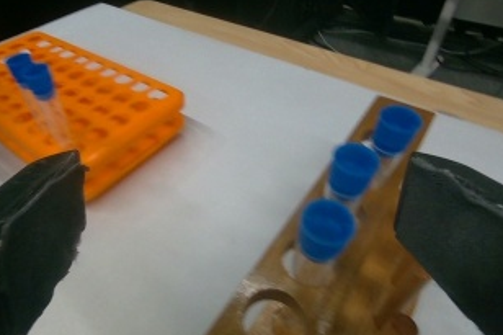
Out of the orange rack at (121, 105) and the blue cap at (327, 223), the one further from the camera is the orange rack.
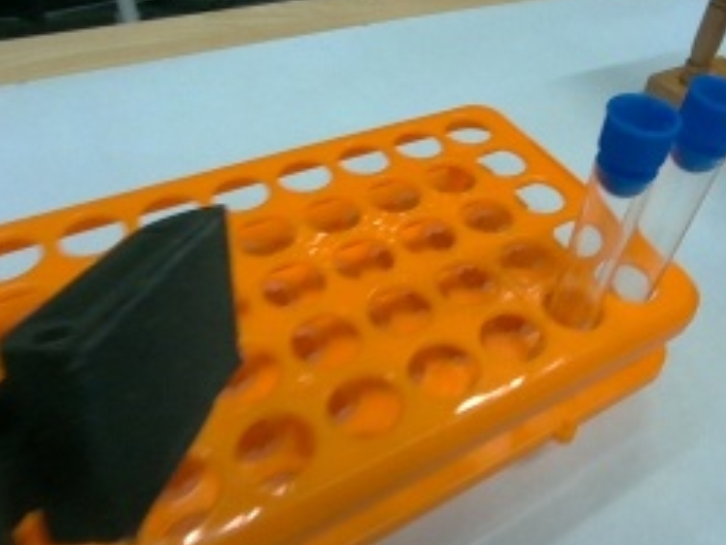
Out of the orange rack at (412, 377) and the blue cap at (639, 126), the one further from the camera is the orange rack.
